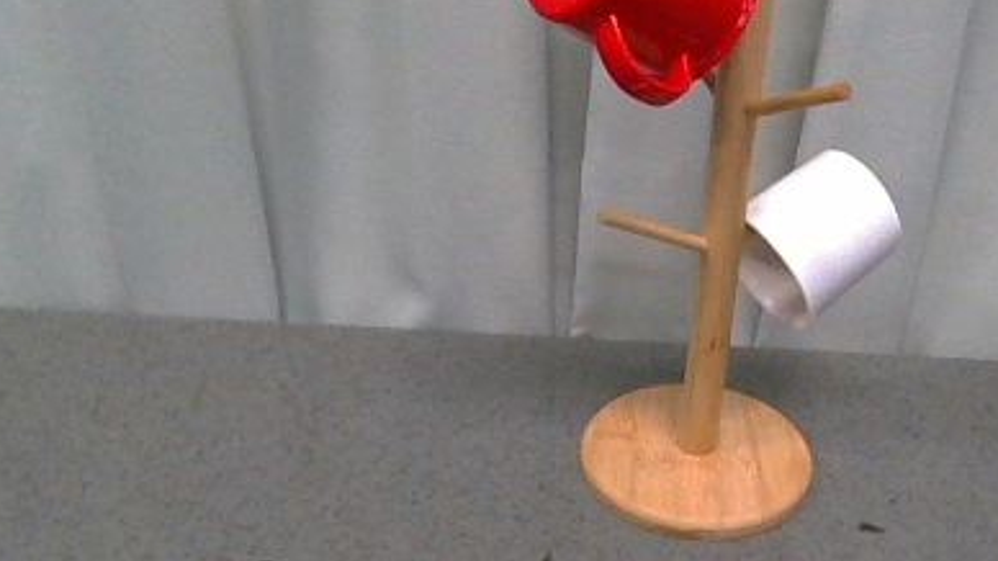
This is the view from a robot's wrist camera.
For the white mug at (826, 225), is its width over 110 mm? -> No.
